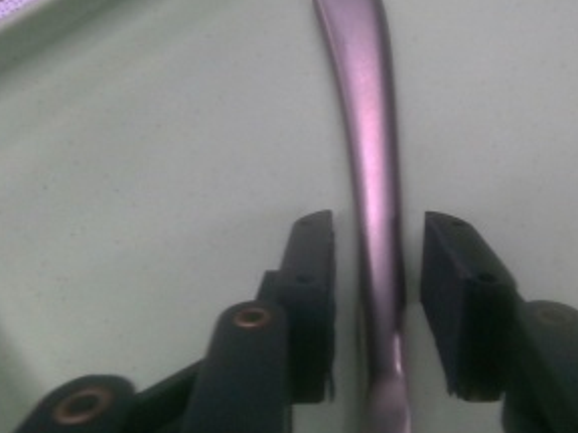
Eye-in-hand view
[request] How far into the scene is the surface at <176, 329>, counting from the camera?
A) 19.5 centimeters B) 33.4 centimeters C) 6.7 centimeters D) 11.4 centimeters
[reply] D)
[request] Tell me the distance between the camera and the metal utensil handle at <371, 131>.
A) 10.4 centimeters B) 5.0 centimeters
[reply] A)
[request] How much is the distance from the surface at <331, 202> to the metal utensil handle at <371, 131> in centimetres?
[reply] 1.9 centimeters
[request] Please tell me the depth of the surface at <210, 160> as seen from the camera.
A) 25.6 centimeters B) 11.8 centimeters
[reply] B)
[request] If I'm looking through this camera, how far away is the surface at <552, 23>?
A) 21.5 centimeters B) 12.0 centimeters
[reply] B)
